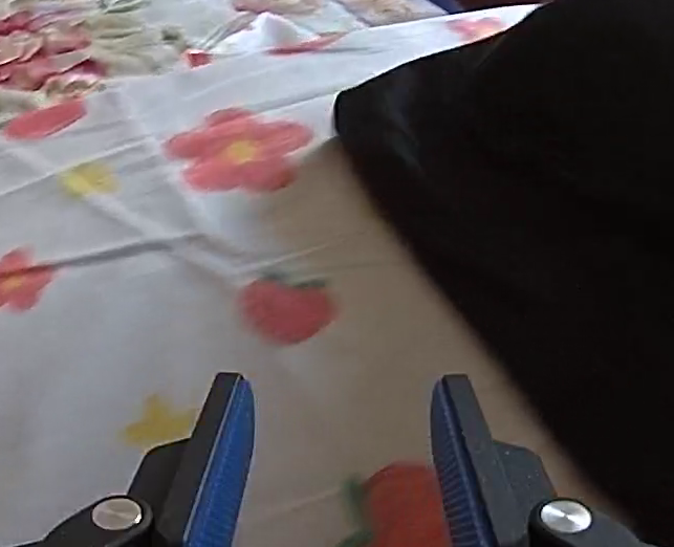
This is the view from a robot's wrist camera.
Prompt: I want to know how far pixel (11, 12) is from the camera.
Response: Roughly 93.1 cm

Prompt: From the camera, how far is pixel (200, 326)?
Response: Roughly 21.9 cm

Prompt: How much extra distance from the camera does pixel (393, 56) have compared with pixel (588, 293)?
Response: Roughly 13.0 cm

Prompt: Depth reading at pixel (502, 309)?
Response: Roughly 22.6 cm

